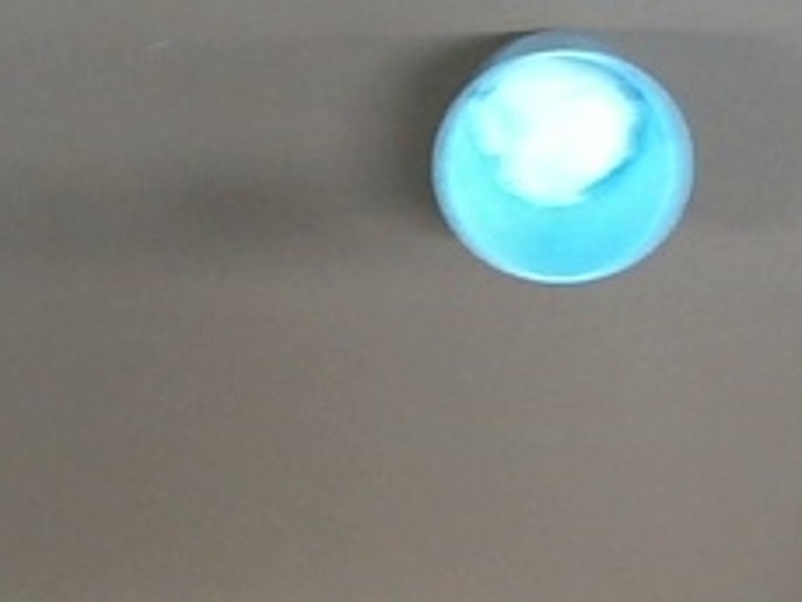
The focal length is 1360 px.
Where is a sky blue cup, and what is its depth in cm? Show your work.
Location: (590, 239)
Edge pixels: (466, 88), (660, 243)
Apparent size = √((660 - 466)² + (243 - 88)²) = 248 px
True size ≈ 8.7 cm
Depth = focal length · true size / apparent size = 1360 · 8.7 / 248 = 47.7 cm
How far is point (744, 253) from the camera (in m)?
0.522
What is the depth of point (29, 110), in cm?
51.1
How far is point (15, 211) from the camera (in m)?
0.527
